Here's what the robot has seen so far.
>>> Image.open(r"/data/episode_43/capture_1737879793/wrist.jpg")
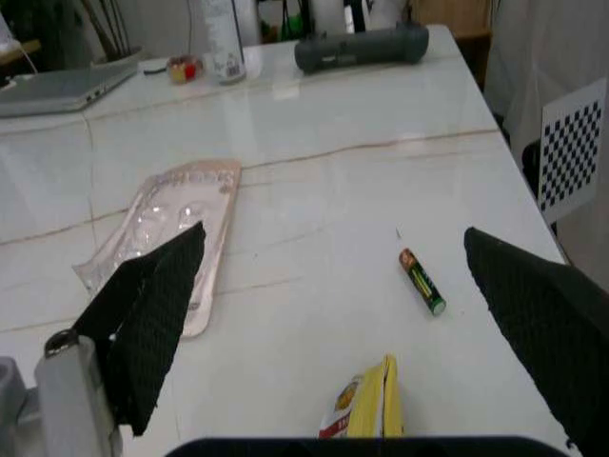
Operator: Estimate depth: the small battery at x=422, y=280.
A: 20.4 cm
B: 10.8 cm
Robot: A
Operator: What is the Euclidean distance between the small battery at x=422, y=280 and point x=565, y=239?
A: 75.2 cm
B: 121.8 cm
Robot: B
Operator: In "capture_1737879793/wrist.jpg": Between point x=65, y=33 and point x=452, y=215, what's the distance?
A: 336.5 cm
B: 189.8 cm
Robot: A
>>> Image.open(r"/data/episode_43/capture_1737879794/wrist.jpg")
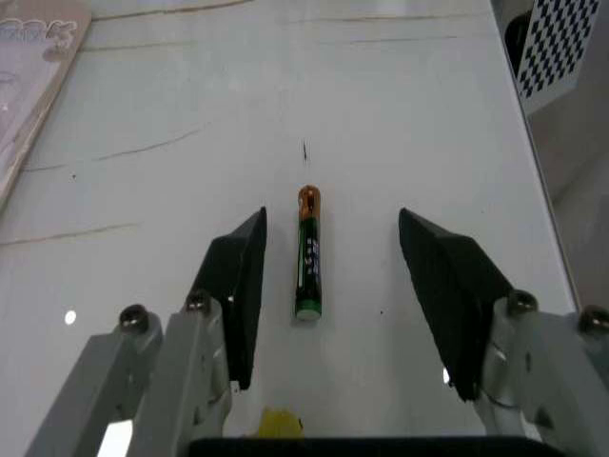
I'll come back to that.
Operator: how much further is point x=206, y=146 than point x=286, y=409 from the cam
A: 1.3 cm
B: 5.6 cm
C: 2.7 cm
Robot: B
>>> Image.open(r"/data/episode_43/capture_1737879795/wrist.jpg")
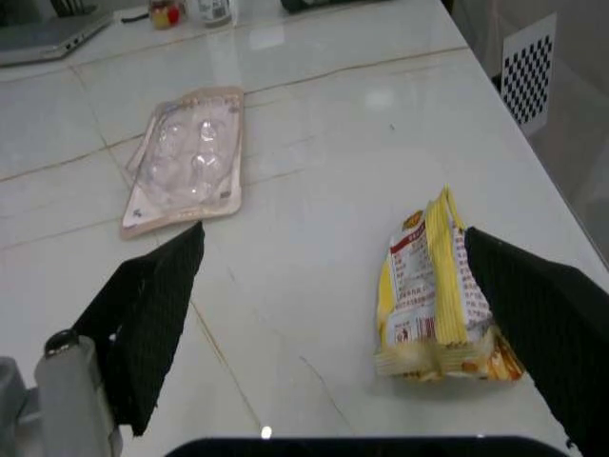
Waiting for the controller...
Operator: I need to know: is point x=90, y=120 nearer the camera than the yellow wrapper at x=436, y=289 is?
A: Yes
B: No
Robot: B
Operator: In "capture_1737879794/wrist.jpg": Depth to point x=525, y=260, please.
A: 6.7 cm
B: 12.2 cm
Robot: B
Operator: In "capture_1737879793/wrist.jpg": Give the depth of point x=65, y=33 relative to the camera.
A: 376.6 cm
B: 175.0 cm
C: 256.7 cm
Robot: C
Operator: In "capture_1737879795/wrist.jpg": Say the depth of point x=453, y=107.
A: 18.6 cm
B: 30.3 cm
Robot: B
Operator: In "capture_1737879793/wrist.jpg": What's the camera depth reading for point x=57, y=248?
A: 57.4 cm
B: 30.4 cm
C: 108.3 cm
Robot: B
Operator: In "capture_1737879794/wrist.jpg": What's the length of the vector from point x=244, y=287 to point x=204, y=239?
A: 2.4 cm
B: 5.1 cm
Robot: B
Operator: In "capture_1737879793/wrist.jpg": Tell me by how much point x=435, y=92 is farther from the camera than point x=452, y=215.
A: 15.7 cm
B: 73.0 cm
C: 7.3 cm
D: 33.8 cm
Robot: A
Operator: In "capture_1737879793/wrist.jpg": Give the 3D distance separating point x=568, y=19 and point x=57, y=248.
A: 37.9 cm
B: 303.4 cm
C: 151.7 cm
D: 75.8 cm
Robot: C
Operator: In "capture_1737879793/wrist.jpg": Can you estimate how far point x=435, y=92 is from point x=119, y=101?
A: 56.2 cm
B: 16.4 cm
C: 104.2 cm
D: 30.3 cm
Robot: A
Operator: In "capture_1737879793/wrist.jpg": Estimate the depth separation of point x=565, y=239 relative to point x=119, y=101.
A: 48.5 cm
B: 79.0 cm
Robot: A
